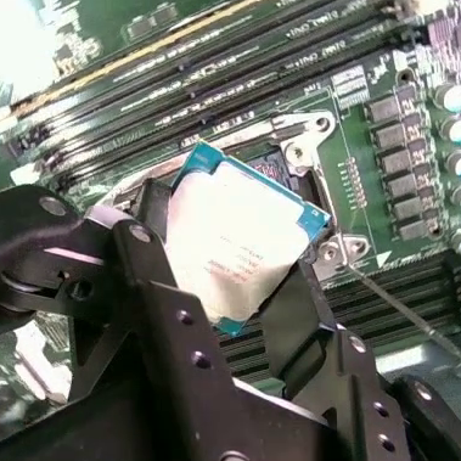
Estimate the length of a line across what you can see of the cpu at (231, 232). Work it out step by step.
Actual size: about 4.5 cm
Edges: (173, 181), (282, 278)
Size in pixels = sqrt((282 - 173)^2 + (278 - 181)^2) = 146 px
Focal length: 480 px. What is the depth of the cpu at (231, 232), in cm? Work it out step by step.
Depth = focal length * actual size / size in pixels = 480 * 4.5 / 146 = 14.8 cm
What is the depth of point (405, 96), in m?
0.175
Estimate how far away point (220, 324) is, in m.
0.161
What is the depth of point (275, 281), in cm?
15.1
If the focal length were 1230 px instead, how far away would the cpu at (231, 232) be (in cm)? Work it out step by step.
Depth = focal length * actual size / size in pixels = 1230 * 4.5 / 146 = 37.9 cm
